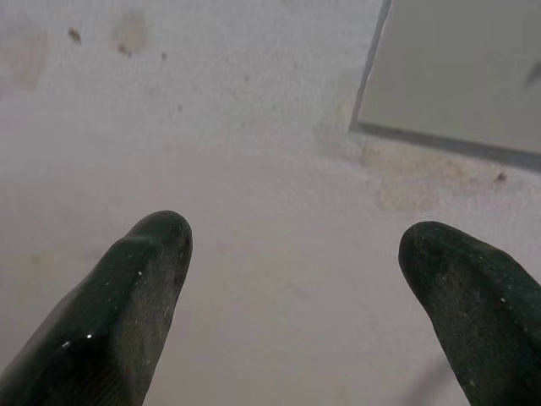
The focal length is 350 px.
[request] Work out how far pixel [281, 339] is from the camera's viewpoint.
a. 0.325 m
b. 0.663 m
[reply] a. 0.325 m
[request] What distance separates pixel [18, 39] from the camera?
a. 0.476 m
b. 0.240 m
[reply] b. 0.240 m
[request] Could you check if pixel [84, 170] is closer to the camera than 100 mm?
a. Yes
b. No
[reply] b. No
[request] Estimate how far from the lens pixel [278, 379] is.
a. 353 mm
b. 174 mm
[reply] a. 353 mm
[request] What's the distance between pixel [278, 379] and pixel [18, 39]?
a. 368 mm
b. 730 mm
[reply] a. 368 mm
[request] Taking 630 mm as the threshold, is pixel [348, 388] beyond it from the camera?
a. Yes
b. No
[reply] b. No
